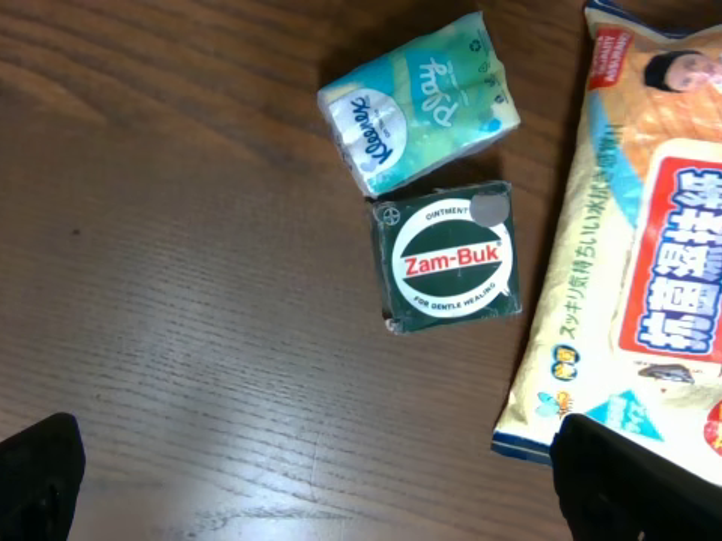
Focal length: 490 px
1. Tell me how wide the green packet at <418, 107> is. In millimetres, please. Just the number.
51
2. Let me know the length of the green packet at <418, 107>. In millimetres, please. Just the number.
76
